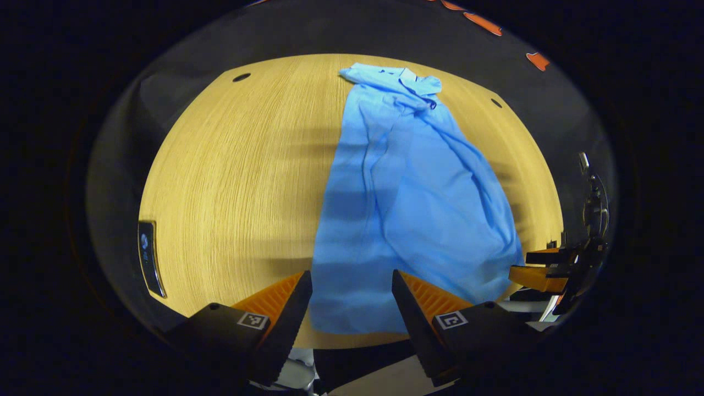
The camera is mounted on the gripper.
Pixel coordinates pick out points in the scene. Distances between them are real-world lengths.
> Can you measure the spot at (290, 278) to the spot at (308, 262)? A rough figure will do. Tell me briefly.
About 5 cm, straight-line.
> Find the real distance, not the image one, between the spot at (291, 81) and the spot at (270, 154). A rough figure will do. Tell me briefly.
~25 cm
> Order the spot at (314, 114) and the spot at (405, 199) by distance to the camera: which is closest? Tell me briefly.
Should be the spot at (405, 199).
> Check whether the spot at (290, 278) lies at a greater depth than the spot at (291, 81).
No.
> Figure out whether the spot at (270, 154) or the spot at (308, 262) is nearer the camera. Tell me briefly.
the spot at (308, 262)
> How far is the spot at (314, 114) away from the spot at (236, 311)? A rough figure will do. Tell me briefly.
Best guess: 30 cm.
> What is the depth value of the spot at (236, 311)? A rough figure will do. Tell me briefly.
Looks like 7 cm.
